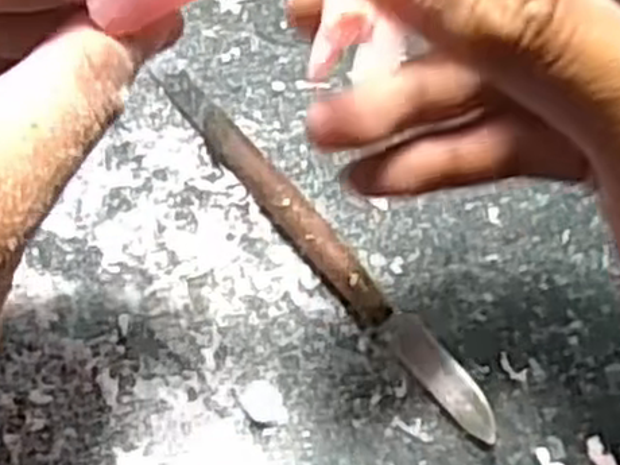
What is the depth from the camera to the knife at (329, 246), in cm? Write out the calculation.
Opposite edges: (156, 71), (497, 441)
True size across the view ≈ 14.8 cm
Apparent size = √((497 − 156)² + (441 − 71)²) = 503 px
Focal length ≈ 970 px
Distance = focal length × true size ÷ apparent size = 970 × 14.8 ÷ 503 = 28.5 cm
